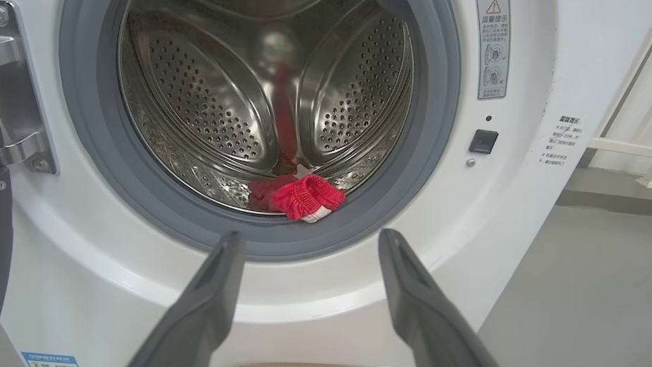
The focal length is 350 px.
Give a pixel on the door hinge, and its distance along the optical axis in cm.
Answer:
(10, 86), 24.2 cm

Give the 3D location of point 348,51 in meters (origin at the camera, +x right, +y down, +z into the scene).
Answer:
(0.038, -0.221, 0.579)

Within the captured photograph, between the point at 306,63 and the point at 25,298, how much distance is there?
50.6 centimetres

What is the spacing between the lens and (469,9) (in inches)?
10.50

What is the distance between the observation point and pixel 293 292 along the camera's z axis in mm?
407

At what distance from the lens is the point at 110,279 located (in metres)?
0.35

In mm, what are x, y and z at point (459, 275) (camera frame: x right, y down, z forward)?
(149, 103, 391)

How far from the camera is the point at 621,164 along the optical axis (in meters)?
1.49

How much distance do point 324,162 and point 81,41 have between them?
46.5 centimetres

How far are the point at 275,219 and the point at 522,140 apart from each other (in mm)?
270

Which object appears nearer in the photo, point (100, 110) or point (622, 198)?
point (100, 110)

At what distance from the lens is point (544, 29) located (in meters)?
0.27

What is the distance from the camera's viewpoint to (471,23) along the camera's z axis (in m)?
0.27

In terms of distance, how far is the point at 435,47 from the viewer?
0.907 ft

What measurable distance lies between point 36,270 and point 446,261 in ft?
1.40

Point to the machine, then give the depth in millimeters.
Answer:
[311,241], 372 millimeters

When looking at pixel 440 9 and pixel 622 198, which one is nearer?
pixel 440 9

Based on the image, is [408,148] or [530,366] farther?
[530,366]

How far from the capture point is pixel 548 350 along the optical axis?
27.70 inches
